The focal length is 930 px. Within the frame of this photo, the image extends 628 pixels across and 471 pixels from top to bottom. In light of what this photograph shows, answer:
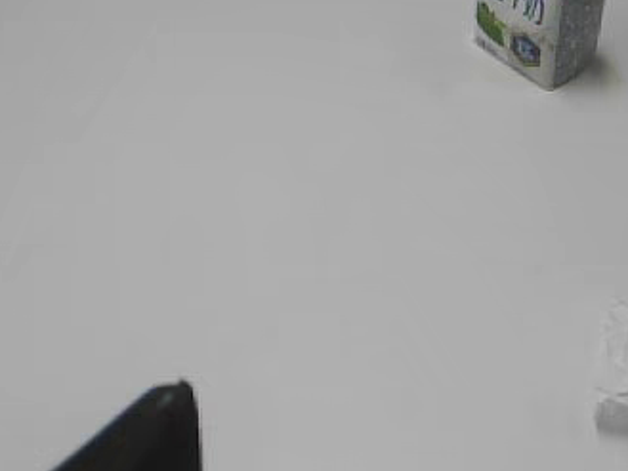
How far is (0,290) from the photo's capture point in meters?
0.462

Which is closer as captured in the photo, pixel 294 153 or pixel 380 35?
pixel 294 153

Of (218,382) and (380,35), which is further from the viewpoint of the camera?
(380,35)

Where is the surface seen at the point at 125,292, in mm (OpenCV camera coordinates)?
(-88, 27, 453)

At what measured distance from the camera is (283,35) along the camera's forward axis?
22.45 inches

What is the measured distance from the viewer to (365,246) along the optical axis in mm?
455

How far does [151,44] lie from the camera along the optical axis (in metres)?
0.577

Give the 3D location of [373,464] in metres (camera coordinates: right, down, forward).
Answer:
(0.024, 0.092, 0.380)

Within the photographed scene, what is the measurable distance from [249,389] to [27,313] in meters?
0.116

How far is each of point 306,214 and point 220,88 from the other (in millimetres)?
114

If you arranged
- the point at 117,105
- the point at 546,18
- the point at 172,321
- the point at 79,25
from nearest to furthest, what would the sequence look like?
the point at 172,321
the point at 546,18
the point at 117,105
the point at 79,25

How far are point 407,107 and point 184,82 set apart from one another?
132 mm

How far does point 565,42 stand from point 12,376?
318mm

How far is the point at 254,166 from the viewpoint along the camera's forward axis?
1.638 feet

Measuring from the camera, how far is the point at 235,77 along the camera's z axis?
1.801ft

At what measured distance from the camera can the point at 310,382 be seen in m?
0.409

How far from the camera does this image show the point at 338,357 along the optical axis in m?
0.415

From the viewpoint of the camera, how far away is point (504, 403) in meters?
0.390

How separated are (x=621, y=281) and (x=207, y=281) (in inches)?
7.65

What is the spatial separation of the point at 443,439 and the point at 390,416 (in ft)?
0.081

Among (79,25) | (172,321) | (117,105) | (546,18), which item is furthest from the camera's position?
(79,25)

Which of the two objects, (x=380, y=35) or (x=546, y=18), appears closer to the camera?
(x=546, y=18)

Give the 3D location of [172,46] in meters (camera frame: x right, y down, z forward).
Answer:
(-0.085, -0.114, 0.574)
